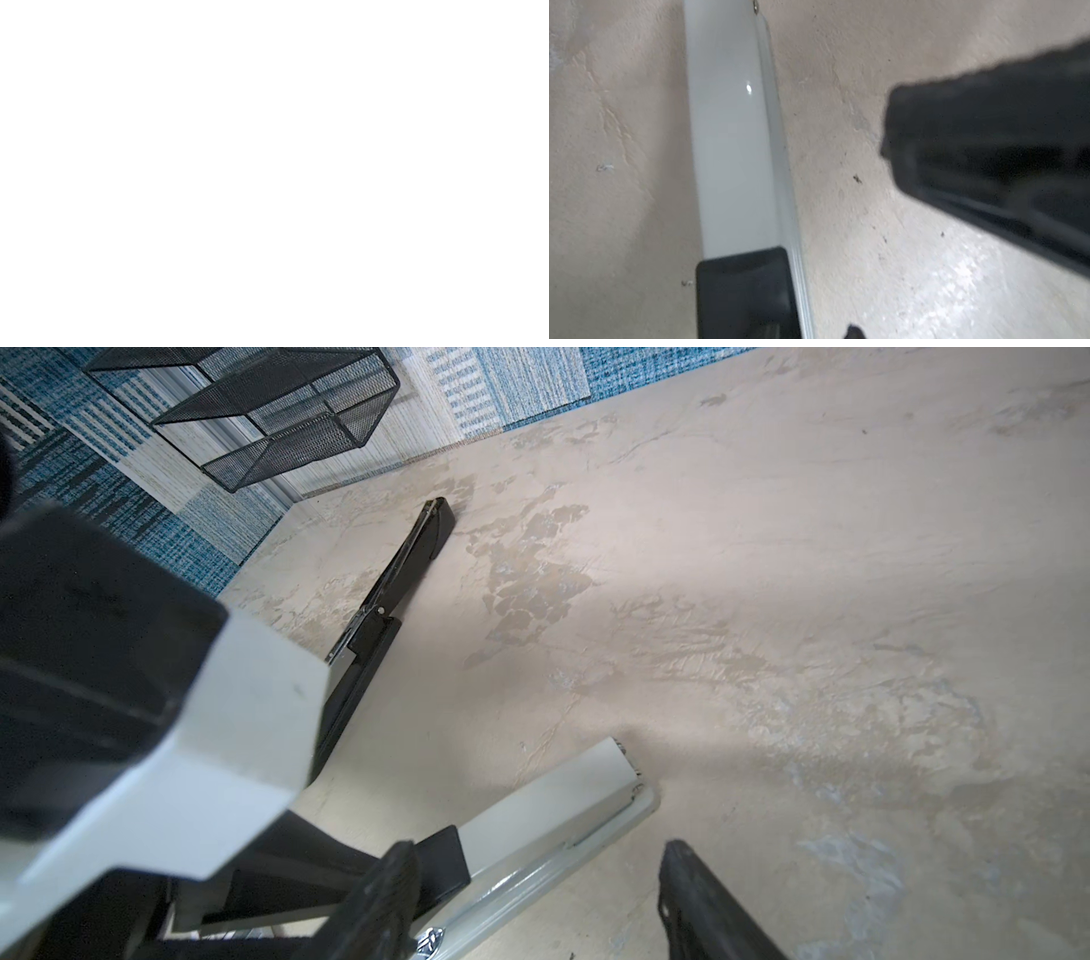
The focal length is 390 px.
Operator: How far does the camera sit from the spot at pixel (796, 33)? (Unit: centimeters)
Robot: 16.1
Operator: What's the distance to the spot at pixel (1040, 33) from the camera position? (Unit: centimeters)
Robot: 17.0
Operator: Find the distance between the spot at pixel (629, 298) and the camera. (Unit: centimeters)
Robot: 15.3
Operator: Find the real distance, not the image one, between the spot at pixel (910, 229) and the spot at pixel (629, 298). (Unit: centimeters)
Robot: 11.2
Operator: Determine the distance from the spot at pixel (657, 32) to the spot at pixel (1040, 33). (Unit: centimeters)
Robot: 16.5
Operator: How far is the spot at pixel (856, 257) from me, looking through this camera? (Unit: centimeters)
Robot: 16.1
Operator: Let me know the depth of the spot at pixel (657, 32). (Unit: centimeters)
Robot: 15.5
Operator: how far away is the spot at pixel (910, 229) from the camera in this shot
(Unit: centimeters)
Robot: 16.3
